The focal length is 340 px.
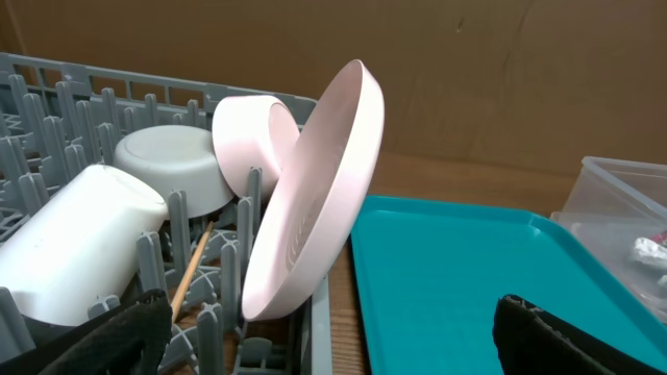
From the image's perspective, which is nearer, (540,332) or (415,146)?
(540,332)

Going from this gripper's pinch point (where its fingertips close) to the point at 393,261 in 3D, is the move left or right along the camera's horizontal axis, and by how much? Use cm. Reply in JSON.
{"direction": "right", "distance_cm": 6.5}

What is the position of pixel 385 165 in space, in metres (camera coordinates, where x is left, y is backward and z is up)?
(-0.086, -0.580, 0.040)

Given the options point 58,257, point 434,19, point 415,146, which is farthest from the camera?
point 415,146

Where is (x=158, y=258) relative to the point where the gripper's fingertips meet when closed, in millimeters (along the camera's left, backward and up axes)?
(113, -123, -12)

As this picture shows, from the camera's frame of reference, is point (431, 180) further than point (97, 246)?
Yes

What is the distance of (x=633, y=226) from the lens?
0.373 metres

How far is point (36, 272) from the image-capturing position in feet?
0.621

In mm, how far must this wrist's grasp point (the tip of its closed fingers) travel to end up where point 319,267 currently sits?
61

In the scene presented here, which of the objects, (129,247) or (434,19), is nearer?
(129,247)

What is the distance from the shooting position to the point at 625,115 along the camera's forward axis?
61.7 centimetres

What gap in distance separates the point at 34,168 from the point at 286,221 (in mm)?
313

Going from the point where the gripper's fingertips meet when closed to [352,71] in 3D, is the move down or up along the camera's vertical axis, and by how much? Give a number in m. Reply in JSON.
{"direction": "up", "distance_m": 0.111}

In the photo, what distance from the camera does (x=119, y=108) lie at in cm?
44.6

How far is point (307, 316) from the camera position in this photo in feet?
0.566

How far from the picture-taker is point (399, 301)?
1.052 ft

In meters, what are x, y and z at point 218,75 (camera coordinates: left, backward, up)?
(0.190, -0.551, 0.185)

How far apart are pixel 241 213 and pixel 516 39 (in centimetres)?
52.6

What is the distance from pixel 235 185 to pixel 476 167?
19.08 inches

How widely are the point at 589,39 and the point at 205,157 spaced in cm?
61.8

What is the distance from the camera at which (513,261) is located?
0.400 m

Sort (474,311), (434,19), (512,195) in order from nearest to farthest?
(474,311), (434,19), (512,195)

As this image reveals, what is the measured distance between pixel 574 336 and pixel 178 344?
225 mm

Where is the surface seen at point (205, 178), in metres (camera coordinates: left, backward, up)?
(0.112, -0.295, 0.009)

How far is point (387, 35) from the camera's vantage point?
0.526 meters

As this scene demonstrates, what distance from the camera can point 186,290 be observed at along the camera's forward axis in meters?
0.260

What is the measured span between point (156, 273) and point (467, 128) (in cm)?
55.8
